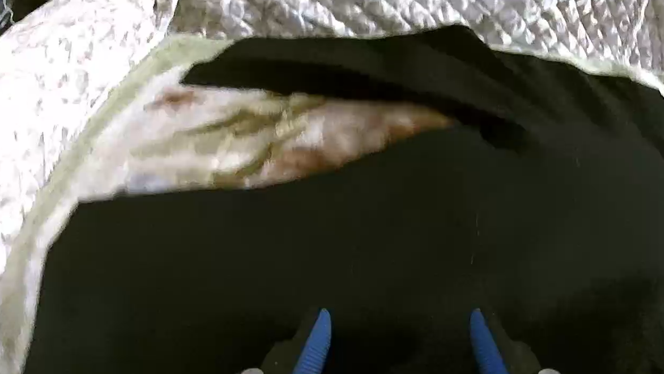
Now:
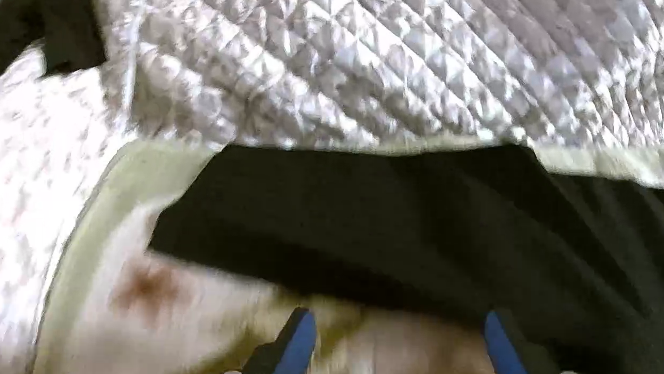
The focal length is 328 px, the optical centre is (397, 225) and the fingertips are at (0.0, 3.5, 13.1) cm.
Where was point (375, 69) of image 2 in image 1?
out of view
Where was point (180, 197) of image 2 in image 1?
[208, 60]
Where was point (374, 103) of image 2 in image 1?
[358, 9]
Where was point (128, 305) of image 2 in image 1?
[158, 107]
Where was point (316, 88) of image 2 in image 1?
out of view
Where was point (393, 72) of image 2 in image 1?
out of view
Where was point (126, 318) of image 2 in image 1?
[154, 112]
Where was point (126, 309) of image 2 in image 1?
[155, 109]
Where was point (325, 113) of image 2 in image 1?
[321, 16]
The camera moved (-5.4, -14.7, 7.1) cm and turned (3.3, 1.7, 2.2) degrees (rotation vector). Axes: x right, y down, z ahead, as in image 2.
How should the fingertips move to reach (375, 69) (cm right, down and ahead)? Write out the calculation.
Same point in image 1: out of view, so can't triangulate
Estimated depth ~ 30.5 cm
Right of the camera ~ -2.2 cm
Down from the camera ~ -15.9 cm
Offset = (right, down, depth) - fingertips = (-2.2, -15.9, 30.5) - (0.0, 3.5, 13.1) = (-2.2, -19.4, 17.4) cm
Would closing now pinch that exact spot? no
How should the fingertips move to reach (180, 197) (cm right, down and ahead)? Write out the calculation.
Same point in image 1: (208, 60)
Lens distortion: too large to triangulate
Estimated depth ~ 24.4 cm
Right of the camera ~ -19.2 cm
Down from the camera ~ -2.5 cm
Offset = (right, down, depth) - fingertips = (-19.2, -2.5, 24.4) - (0.0, 3.5, 13.1) = (-19.2, -6.0, 11.3) cm
Would closing now pinch that exact spot? no
